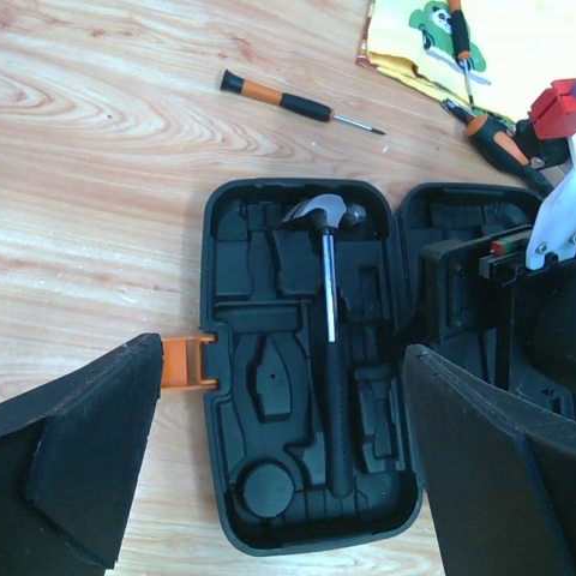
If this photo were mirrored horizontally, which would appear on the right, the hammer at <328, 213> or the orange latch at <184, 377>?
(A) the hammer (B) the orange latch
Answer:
(B)
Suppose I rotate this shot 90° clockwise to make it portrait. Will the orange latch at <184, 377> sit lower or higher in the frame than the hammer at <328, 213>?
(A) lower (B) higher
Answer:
(B)
